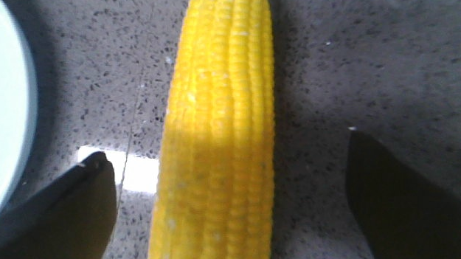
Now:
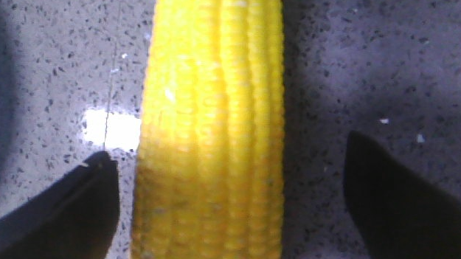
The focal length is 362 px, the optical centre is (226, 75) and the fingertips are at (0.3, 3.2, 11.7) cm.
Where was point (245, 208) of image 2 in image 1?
[245, 184]
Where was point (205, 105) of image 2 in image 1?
[217, 104]
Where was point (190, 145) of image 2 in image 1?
[206, 134]
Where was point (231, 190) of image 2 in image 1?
[235, 169]
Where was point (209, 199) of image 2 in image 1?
[218, 175]
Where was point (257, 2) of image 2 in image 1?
[255, 33]
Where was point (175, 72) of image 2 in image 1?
[196, 81]
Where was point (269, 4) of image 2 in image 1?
[264, 34]
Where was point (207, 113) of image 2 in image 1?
[219, 110]
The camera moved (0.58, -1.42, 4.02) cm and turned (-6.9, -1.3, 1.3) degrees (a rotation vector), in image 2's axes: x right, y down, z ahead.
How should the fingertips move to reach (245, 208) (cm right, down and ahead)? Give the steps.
Match in image 1: (245, 184)
Lens distortion: small
Without the rotation = (245, 184) rotated by (6.9, 1.3, -1.3) degrees = (255, 137)
Disparity in y = 137 - 208 = -71 px
Pixels from centre = 137 - 75 = 62 px
Depth = (focal length * move down - pixels from centre * move ahead) / disparity = (362 * (-1.42) - 62 * 4.02) / (-71) = (-514.04 - 249.24) / (-71) = -763.28 / (-71) = 10.8 cm
Right of the camera = (x - centre x) * depth / focal length = (245 - 226) * 10.8 / 362 = 0.6 cm
Down from the camera = (y - centre y) * depth / focal length = (208 - 75) * 10.8 / 362 = 4.0 cm
From the fingertips = (right, down, depth) - fingertips = (0.6, 4.0, 10.8) - (0.3, 3.2, 11.7) = (0.3, 0.8, -0.9) cm
Between the fingers? yes
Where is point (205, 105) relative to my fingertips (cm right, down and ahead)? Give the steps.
Match in image 1: (217, 104)
Lens distortion: small
Without the rotation = (217, 104) rotated by (6.9, 1.3, -1.3) degrees = (225, 60)
Disparity in y = 60 - 105 = -45 px
Pixels from centre = 60 - 75 = -15 px
Depth = (focal length * move down - pixels from centre * move ahead) / disparity = (362 * (-1.42) - (-15) * 4.02) / (-45) = (-514.04 - (-60.3)) / (-45) = -453.74 / (-45) = 10.1 cm
Right of the camera = (x - centre x) * depth / focal length = (205 - 226) * 10.1 / 362 = -0.6 cm
Down from the camera = (y - centre y) * depth / focal length = (105 - 75) * 10.1 / 362 = 0.8 cm
From the fingertips = (right, down, depth) - fingertips = (-0.6, 0.8, 10.1) - (0.3, 3.2, 11.7) = (-0.9, -2.4, -1.6) cm
Between the fingers? no
